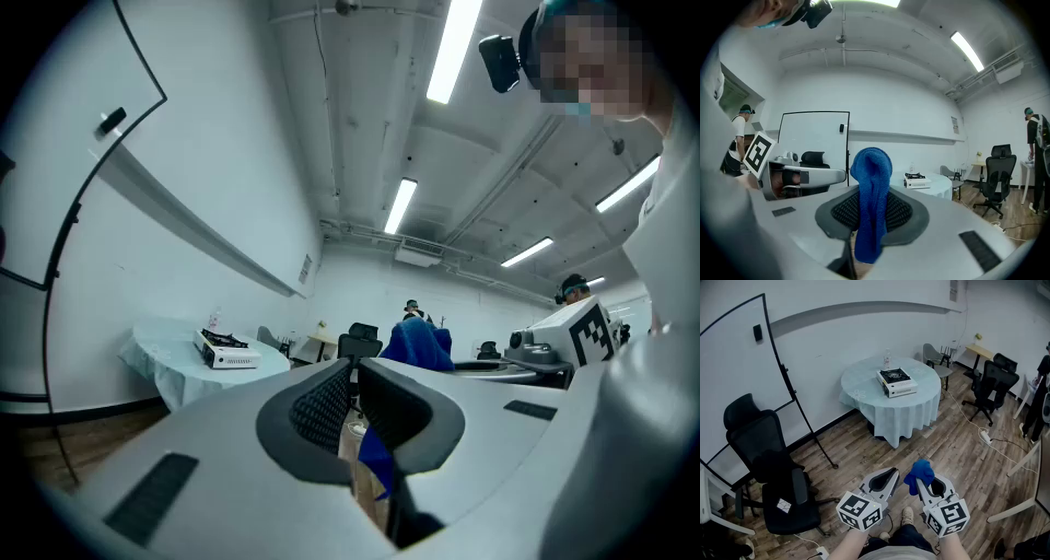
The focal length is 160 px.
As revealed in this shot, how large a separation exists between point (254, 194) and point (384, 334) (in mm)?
3332

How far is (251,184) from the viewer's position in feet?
4.059

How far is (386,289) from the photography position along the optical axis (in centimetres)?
376.8

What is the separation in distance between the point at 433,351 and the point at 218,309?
4.125ft

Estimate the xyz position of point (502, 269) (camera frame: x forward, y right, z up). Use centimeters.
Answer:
(335.0, 383.2, 22.0)

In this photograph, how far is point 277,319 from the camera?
2.713m

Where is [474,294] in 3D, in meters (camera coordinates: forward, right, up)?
(3.699, 3.154, -0.429)

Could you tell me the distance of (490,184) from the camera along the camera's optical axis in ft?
6.255

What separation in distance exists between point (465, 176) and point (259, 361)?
3.178 meters

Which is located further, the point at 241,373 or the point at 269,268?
the point at 269,268

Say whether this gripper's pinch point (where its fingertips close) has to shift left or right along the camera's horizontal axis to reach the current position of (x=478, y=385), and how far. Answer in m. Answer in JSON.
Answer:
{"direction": "right", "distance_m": 0.050}

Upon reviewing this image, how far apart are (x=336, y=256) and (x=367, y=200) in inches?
64.36

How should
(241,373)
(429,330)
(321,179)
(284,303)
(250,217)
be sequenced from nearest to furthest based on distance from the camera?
1. (429,330)
2. (241,373)
3. (250,217)
4. (321,179)
5. (284,303)

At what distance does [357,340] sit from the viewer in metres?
1.703

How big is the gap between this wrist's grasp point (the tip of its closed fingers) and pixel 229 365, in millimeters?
822

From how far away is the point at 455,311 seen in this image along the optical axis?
3590 millimetres

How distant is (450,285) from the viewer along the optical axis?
3771 mm

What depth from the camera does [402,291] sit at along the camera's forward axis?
374.7 cm

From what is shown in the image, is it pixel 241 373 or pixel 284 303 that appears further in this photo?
pixel 284 303

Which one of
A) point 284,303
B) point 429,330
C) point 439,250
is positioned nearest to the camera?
point 429,330

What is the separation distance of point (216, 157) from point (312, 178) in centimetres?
177.8

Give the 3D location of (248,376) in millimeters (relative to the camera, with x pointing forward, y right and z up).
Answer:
(612, -474, -449)

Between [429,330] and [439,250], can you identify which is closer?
[429,330]

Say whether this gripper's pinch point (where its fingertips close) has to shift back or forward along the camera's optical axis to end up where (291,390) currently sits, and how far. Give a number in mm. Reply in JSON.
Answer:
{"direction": "back", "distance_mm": 43}

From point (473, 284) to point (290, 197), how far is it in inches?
178.96

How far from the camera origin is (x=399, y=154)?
6.091 ft

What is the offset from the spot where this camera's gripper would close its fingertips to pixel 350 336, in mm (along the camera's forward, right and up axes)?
(1604, -25, -572)
